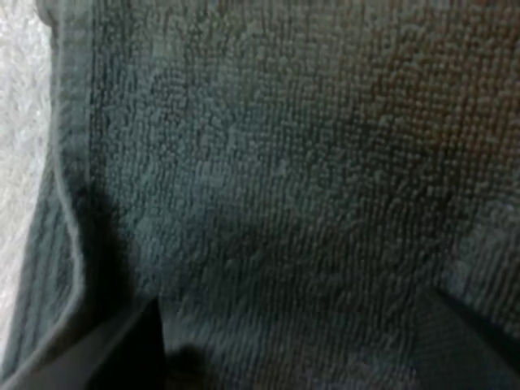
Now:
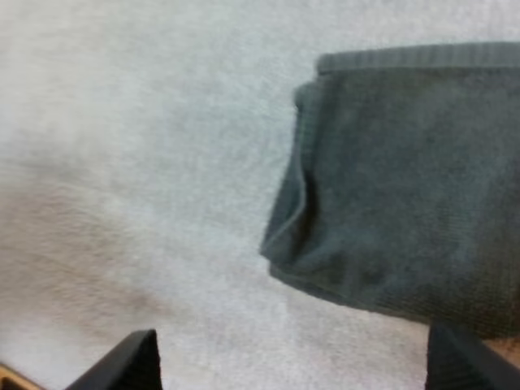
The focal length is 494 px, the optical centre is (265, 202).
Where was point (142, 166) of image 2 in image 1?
out of view
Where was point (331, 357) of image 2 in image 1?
out of view
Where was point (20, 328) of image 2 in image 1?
out of view
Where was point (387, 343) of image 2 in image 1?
out of view
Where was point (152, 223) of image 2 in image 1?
out of view
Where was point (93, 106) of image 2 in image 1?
out of view
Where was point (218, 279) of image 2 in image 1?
out of view
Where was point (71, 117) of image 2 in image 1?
out of view
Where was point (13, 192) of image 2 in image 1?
out of view
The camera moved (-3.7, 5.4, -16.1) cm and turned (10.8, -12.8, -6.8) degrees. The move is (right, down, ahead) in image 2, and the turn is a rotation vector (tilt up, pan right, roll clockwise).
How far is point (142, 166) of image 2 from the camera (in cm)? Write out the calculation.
Match in image 1: out of view, so can't triangulate
Depth by eye ≈ 41.8 cm
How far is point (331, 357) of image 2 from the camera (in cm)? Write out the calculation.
Match in image 1: out of view, so can't triangulate
Depth by eye ≈ 31.7 cm
